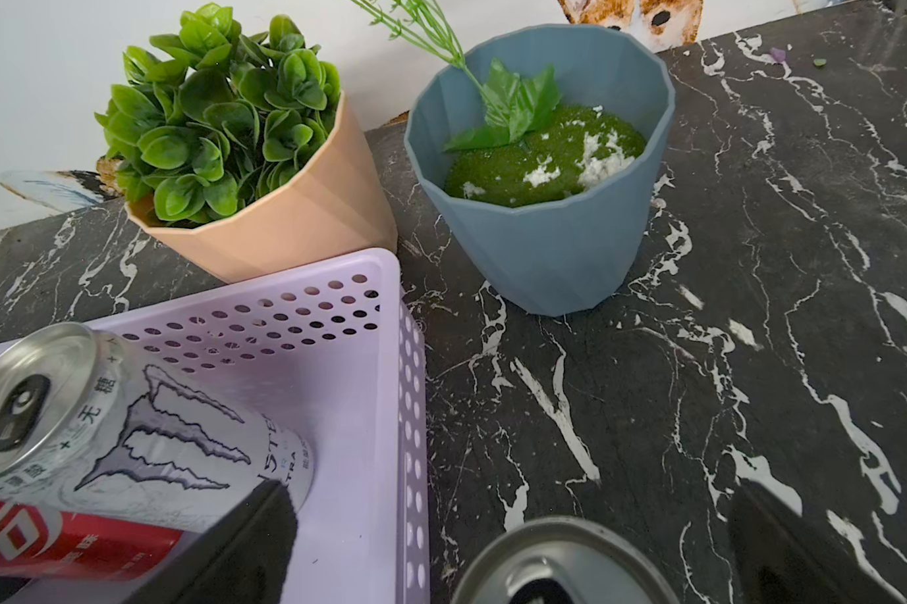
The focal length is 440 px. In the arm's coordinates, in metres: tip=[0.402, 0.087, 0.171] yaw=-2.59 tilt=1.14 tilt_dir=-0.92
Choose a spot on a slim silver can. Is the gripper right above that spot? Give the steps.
Slim silver can: at (80, 427)
Where the gripper would land: (580, 569)
Error right in the image: about -0.157 m
Error up in the image: about 0.027 m
Image right, in the arm's axes = (cos(yaw), sin(yaw)) = (cos(-2.59), sin(-2.59)) = (-0.852, -0.524)
Image up, in the arm's axes = (-sin(yaw), cos(yaw)) = (0.524, -0.852)
Move = error right * image right + error up * image up = -0.157 * (-0.852, -0.524) + 0.027 * (0.524, -0.852) = (0.148, 0.059) m
New position = tip + move = (0.402, 0.087) + (0.148, 0.059) = (0.550, 0.146) m
Length of the move = sqrt(0.148^2 + 0.059^2) = 0.159 m
Lined up (within 0.02 m)? 0.159 >= 0.02, so no
